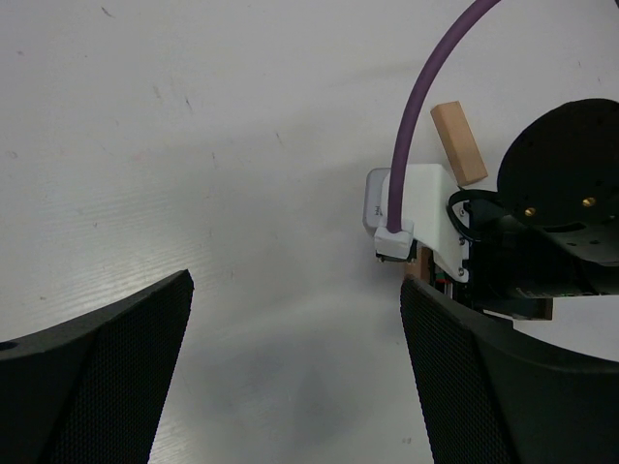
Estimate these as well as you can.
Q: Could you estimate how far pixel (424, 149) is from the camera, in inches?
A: About 15.7 inches from the camera.
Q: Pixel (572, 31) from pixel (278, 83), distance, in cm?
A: Looks like 42.6 centimetres.
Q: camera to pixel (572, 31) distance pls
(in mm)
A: 507 millimetres.
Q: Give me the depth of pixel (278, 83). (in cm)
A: Approximately 36.8 centimetres.
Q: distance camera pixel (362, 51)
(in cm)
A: That's 40.3 centimetres.
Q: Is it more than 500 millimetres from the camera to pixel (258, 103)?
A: No
